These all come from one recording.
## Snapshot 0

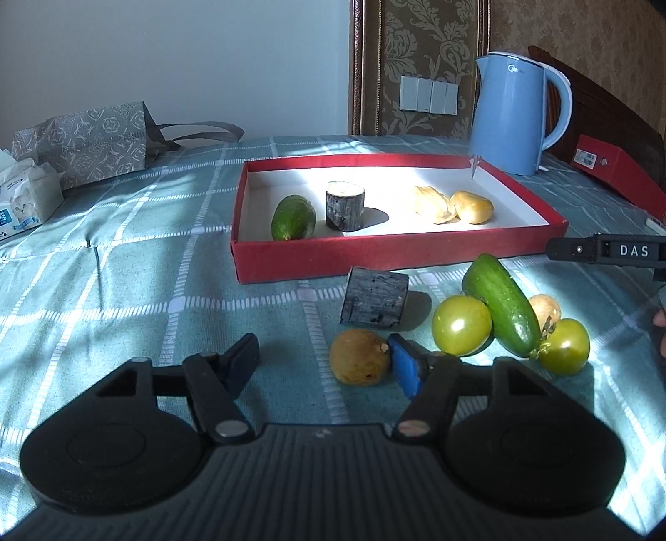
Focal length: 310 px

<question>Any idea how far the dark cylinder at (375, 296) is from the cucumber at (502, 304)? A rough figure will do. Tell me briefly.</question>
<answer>Best guess: 8 cm.</answer>
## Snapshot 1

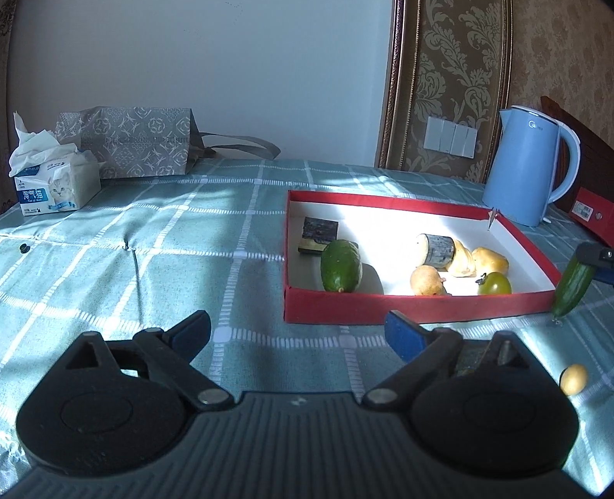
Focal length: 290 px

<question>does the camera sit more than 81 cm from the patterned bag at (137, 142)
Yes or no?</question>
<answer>No.</answer>
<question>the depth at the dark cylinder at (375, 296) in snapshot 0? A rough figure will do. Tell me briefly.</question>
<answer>Depth: 16 cm.</answer>
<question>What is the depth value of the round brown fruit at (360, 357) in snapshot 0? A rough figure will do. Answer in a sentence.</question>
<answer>It's about 14 cm away.</answer>
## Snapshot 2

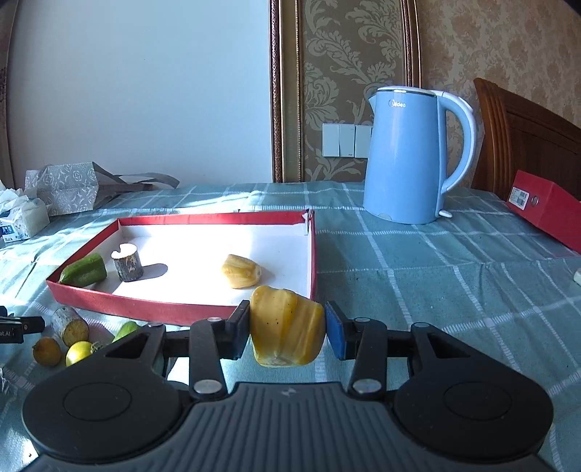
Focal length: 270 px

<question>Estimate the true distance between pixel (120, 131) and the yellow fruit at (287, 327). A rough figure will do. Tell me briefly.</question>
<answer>About 90 cm apart.</answer>
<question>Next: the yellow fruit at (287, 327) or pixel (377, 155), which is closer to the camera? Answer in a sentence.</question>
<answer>The yellow fruit at (287, 327) is nearer the lens.</answer>
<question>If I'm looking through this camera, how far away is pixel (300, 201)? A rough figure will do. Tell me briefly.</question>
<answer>53 cm or so.</answer>
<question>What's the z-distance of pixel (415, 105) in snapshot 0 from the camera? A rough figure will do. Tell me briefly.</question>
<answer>68 cm.</answer>
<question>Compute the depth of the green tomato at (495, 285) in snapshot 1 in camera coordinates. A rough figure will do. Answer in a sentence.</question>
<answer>That's 22 cm.</answer>
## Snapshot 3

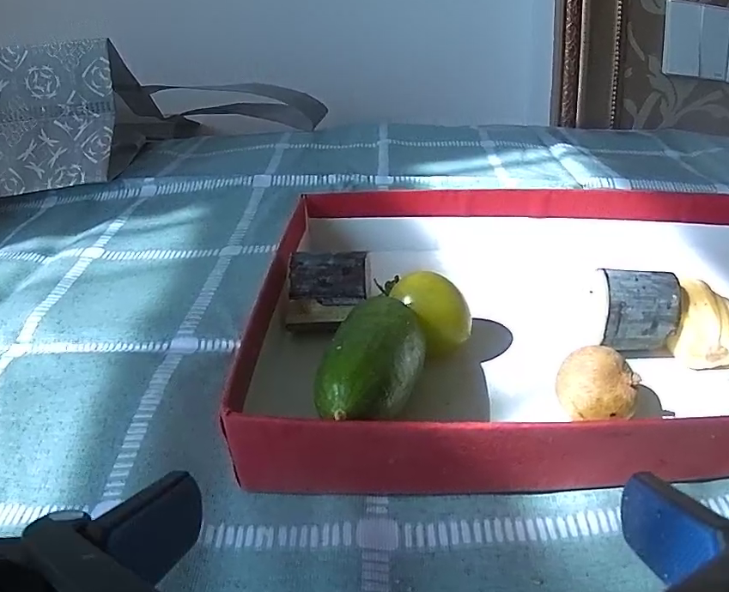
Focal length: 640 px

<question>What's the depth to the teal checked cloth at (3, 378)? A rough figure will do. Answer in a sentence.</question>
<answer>The camera is 26 cm from the teal checked cloth at (3, 378).</answer>
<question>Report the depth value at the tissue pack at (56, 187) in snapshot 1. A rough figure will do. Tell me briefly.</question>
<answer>About 29 cm.</answer>
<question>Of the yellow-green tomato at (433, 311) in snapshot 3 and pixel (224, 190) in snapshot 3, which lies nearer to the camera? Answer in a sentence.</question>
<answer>The yellow-green tomato at (433, 311) in snapshot 3 is in front.</answer>
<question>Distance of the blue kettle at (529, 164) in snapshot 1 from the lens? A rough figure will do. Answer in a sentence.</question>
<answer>It's roughly 42 cm from the lens.</answer>
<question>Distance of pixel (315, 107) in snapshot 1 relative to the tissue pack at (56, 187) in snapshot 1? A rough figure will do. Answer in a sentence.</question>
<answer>They're about 59 cm apart.</answer>
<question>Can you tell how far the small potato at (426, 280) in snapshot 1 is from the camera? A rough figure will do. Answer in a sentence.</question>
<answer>It's 23 cm away.</answer>
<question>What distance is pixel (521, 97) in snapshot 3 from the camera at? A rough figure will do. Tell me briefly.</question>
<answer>69 cm from the camera.</answer>
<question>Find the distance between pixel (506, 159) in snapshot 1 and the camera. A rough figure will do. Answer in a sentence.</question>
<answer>Its depth is about 46 cm.</answer>
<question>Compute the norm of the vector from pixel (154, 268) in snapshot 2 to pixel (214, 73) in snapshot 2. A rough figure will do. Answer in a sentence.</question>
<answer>My estimate is 60 cm.</answer>
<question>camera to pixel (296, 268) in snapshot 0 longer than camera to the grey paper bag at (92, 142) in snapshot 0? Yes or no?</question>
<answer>No.</answer>
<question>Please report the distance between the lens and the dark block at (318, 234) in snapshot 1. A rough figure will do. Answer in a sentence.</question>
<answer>Its depth is about 26 cm.</answer>
